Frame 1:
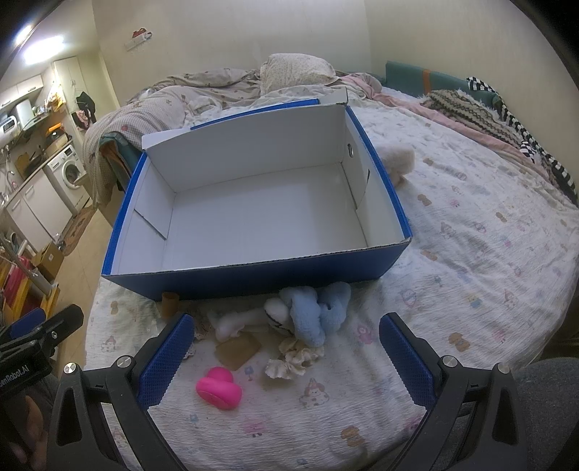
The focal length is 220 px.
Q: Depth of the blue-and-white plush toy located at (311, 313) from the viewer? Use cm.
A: 19.3
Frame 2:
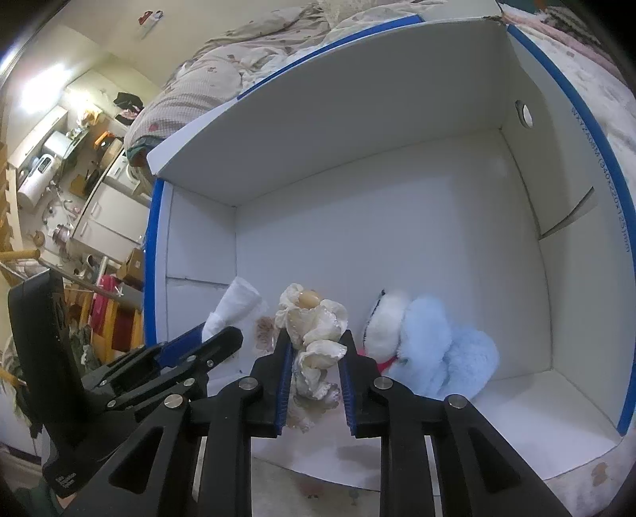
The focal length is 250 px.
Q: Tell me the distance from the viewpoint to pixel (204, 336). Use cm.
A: 16.4
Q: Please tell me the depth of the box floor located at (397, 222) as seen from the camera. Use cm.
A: 19.5
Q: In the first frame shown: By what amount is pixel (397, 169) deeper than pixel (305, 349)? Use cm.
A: 14.1
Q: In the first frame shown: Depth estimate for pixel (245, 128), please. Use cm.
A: 29.2
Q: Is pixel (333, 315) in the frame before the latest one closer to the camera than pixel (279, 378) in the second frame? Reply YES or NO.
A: NO
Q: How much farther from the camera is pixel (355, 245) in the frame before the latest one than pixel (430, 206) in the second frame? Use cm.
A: 11.9
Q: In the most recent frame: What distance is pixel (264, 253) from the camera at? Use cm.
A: 26.9
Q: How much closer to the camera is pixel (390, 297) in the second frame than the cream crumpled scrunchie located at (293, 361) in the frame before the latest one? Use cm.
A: 4.0
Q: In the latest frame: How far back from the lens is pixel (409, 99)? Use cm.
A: 13.8
